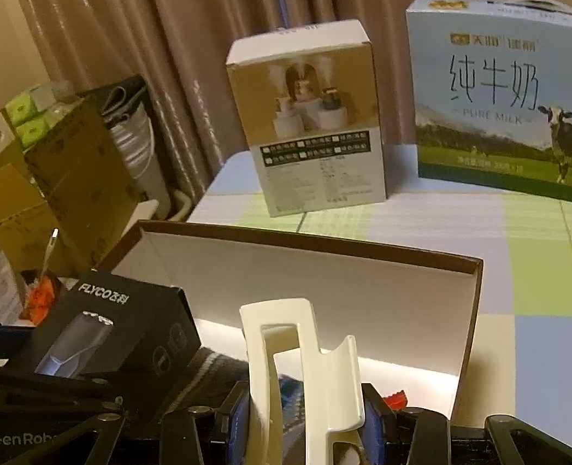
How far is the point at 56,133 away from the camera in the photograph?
86.3 centimetres

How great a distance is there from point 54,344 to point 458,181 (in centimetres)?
42.0

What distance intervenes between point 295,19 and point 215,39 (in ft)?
0.952

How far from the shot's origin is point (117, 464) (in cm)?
6.7

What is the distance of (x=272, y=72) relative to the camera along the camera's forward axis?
1.151 ft

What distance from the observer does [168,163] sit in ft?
4.729

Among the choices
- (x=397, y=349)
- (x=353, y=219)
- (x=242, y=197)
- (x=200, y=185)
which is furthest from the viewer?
(x=200, y=185)

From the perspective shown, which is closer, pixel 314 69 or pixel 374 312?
pixel 374 312

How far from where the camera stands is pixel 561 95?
31.5cm

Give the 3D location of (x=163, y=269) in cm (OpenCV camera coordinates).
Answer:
(-10.0, 2.8, 32.0)

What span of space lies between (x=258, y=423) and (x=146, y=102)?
1326mm

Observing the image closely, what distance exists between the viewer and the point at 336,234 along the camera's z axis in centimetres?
41.4

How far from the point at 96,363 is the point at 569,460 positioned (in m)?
0.183

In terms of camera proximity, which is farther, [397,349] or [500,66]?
[500,66]

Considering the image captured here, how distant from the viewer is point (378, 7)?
41.55 inches

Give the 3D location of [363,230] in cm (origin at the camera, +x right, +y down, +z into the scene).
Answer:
(7.8, -0.2, 41.0)

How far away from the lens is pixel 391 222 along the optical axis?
1.344 ft

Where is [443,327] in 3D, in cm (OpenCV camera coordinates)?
(9.6, 5.6, 23.1)

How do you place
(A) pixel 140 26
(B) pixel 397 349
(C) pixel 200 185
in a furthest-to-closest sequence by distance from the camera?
(C) pixel 200 185
(A) pixel 140 26
(B) pixel 397 349

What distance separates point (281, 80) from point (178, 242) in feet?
0.574

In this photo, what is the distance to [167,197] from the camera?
1.433 meters

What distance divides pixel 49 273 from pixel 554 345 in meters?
0.984

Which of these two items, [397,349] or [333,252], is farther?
[397,349]
